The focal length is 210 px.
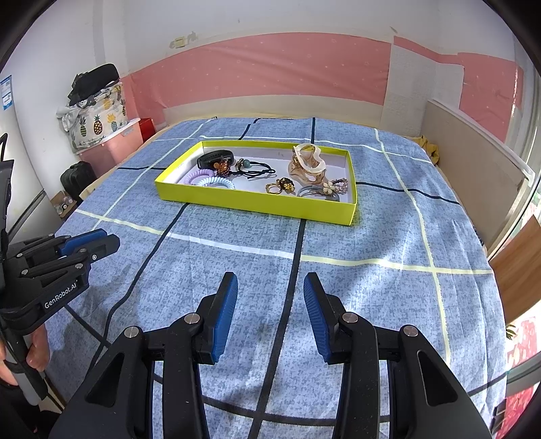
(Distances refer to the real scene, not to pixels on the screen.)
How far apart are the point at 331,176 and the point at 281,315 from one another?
0.770 ft

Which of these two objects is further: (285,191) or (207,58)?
(207,58)

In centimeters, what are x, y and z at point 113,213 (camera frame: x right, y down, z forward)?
(-26.5, -2.3, 28.0)

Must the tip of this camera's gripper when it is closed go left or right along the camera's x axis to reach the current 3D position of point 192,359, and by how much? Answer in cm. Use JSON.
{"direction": "left", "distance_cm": 2.7}

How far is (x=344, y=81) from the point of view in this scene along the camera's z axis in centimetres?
102.2

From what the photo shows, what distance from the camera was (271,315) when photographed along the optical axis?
0.543 ft

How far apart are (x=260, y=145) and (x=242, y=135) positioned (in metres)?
0.14

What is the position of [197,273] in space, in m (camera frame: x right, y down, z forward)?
(-0.072, 0.047, 0.198)

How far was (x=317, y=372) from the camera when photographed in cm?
12.8

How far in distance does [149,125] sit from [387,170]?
176.5cm

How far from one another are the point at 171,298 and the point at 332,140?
43.1cm

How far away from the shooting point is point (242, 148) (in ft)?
1.19

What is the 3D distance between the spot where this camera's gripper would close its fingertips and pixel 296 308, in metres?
0.06

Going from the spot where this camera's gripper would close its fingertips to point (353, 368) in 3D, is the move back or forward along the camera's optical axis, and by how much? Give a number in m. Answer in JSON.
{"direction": "back", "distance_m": 0.079}

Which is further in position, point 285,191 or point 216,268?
point 285,191

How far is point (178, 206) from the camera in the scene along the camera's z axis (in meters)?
0.28

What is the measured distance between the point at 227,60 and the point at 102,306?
1558 millimetres

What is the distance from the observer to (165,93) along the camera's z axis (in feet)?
4.37

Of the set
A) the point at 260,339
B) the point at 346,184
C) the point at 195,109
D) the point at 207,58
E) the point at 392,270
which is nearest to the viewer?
the point at 260,339

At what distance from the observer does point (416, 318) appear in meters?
0.15

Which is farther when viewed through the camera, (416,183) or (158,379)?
(416,183)

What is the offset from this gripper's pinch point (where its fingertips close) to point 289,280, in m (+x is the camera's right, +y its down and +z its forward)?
(0.018, 0.014, 0.061)

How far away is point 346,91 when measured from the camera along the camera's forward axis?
106.6 cm

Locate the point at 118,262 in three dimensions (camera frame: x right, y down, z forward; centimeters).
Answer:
(-18.8, 4.5, 20.6)

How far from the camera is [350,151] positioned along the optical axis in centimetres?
39.1

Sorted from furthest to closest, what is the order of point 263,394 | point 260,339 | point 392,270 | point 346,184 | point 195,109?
point 195,109 > point 346,184 > point 392,270 > point 260,339 > point 263,394

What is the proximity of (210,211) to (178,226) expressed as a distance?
46 mm
